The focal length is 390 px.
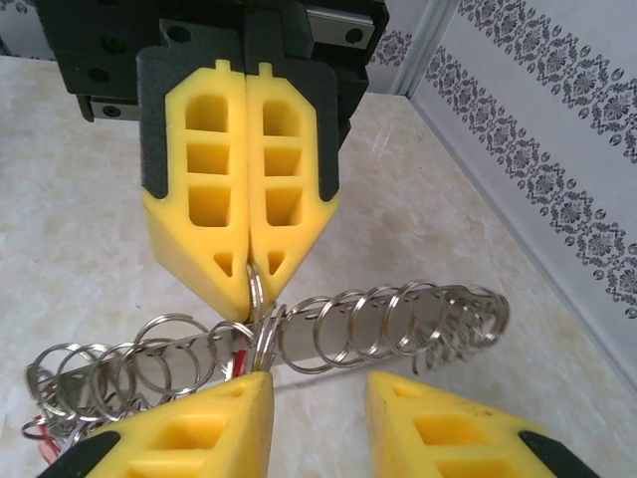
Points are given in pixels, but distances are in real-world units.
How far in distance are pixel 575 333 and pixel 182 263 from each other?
0.558 meters

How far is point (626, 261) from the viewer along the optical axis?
0.498m

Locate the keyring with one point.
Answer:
(388, 324)

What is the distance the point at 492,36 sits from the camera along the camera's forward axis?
0.667 metres

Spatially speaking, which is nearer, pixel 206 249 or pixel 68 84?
pixel 206 249

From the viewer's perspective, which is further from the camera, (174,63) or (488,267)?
(488,267)

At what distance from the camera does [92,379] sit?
12.2 cm

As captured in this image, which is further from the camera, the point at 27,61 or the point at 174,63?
the point at 27,61

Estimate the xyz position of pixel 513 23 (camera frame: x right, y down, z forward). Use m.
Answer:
(0.316, -0.358, 0.630)

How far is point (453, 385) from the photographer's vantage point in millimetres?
404

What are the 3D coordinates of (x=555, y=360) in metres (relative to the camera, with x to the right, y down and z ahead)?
(0.284, 0.141, 0.464)

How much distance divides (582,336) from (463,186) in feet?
0.930

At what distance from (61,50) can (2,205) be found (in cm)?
37.9

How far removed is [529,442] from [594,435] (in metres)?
0.470

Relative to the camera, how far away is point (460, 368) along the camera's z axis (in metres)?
0.420

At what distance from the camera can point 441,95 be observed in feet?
2.574

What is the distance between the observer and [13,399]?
0.292m

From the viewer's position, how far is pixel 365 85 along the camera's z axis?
0.147m
